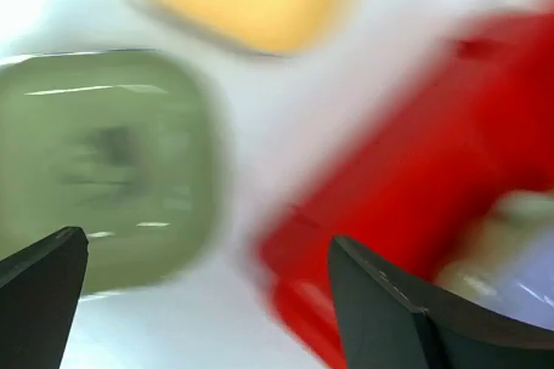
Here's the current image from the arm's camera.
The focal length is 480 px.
Suppose the shallow red plastic bin at <473, 134> and a cup placed at the exact middle of the image trade positions. Which way does the shallow red plastic bin at <473, 134> travel, left or right? Left
If this photo were flipped top-to-bottom, on which side would the shallow red plastic bin at <473, 134> appear, right or left? Right
